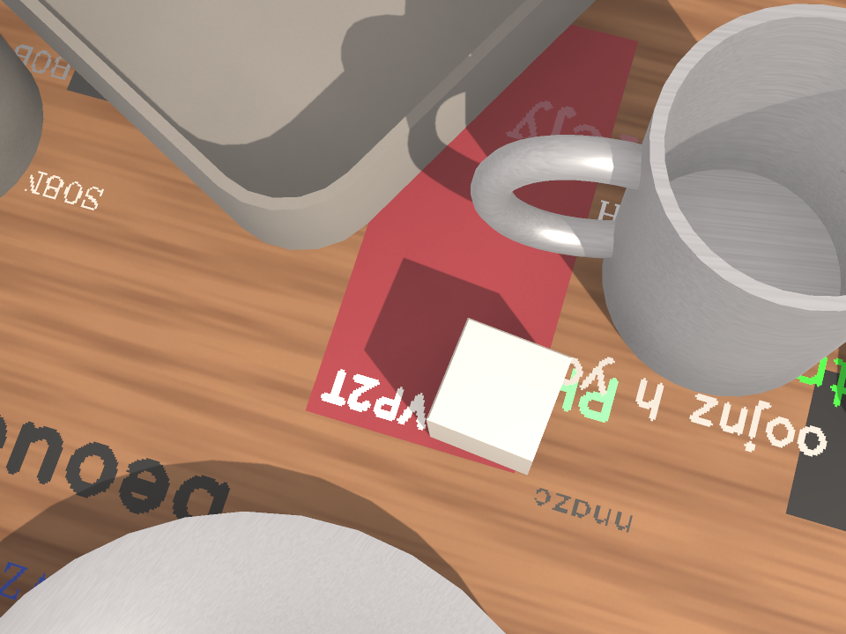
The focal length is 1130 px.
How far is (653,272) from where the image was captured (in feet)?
0.83

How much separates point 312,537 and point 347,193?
0.288ft

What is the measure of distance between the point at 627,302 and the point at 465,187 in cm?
6.3

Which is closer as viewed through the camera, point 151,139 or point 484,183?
point 484,183

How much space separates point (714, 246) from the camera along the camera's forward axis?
310 millimetres

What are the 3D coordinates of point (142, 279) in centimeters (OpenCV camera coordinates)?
(-7.9, -1.1, 31.8)

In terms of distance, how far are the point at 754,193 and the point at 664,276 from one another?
8.1cm

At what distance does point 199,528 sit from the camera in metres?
0.28

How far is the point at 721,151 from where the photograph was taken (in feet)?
1.00

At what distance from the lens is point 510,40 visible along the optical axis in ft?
0.99

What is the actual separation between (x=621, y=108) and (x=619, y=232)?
63mm

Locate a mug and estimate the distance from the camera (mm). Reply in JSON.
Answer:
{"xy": [732, 192], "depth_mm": 313}

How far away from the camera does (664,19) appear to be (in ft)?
1.09

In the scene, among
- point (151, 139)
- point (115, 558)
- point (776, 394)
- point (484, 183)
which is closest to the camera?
point (484, 183)

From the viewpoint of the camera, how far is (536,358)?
0.28 meters

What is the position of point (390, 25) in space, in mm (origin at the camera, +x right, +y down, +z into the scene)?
(-9, -86, 332)

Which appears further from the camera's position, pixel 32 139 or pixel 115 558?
pixel 32 139

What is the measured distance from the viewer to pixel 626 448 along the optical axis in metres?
0.30
